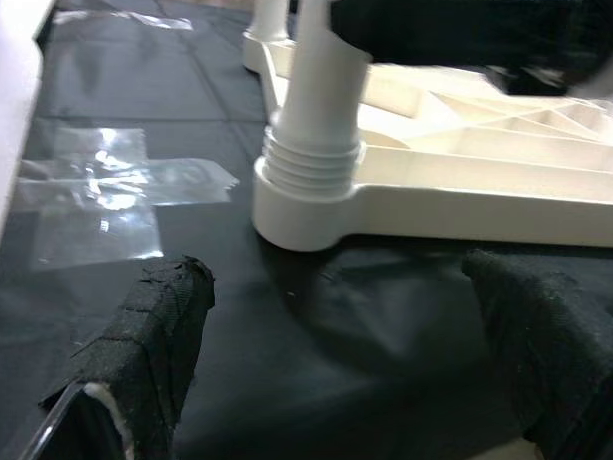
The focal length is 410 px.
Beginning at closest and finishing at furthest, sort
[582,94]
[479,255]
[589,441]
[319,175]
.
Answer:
[589,441]
[479,255]
[582,94]
[319,175]

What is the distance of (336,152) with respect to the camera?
191mm

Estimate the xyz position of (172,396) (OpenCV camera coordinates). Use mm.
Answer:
(-26, 32, 77)

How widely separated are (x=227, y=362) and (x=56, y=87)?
294 mm

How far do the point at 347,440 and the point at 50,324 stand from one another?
0.12m

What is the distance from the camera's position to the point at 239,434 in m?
0.14

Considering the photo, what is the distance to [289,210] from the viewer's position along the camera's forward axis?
0.20 meters

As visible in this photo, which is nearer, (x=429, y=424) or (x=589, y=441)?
(x=589, y=441)

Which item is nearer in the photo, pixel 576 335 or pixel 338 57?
pixel 576 335

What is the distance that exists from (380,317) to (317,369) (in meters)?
0.04

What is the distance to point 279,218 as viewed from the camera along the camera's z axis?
0.21 meters

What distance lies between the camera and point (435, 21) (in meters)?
0.12

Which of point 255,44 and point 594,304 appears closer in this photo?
point 594,304

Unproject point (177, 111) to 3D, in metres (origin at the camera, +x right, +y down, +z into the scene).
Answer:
(-0.107, -0.098, 0.335)

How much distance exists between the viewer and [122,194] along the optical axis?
0.756 feet

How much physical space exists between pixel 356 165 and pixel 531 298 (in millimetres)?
138

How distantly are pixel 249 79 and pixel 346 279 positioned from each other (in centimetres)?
30.6

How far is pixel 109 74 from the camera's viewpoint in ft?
1.22

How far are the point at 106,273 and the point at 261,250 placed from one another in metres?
0.07

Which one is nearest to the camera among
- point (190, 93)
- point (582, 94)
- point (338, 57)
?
point (582, 94)

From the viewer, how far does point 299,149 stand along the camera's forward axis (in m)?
0.19

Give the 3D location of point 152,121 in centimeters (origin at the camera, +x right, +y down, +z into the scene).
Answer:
(-11.8, -8.3, 31.1)

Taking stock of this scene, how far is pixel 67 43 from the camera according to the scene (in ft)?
1.37
